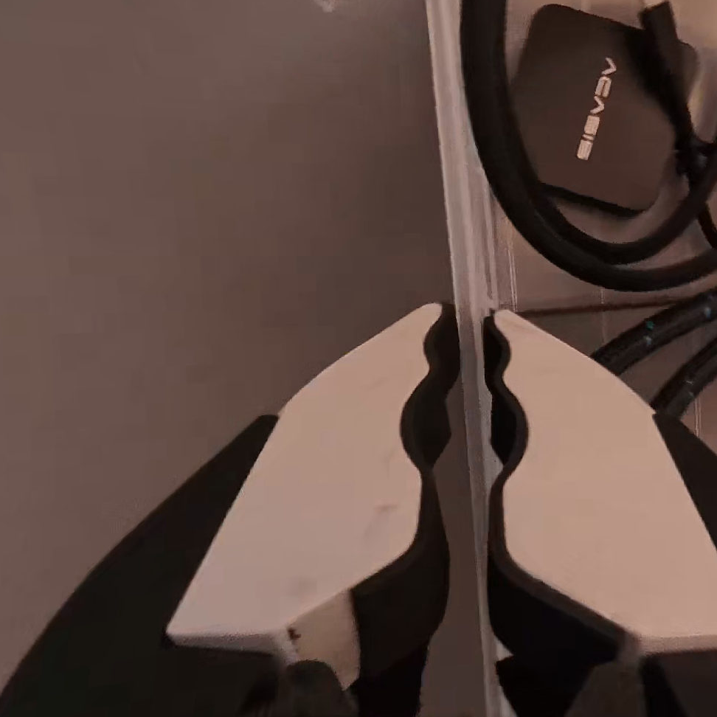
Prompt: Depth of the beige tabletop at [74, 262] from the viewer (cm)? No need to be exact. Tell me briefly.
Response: The distance between the lens and the beige tabletop at [74, 262] is 26cm.

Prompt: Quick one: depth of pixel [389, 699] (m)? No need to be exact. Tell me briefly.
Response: Measured from the camera, pixel [389, 699] is 0.24m away.

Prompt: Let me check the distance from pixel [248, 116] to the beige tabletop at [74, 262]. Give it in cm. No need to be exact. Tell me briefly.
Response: The estimated distance from the beige tabletop at [74, 262] to pixel [248, 116] is 9cm.

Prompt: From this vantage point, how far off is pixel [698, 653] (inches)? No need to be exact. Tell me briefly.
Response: Pixel [698, 653] sits 2in from the camera.

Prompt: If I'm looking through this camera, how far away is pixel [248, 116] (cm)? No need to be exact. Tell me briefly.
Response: Looking through the camera, pixel [248, 116] is about 24cm away.

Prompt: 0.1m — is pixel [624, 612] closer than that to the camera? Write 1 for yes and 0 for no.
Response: 1

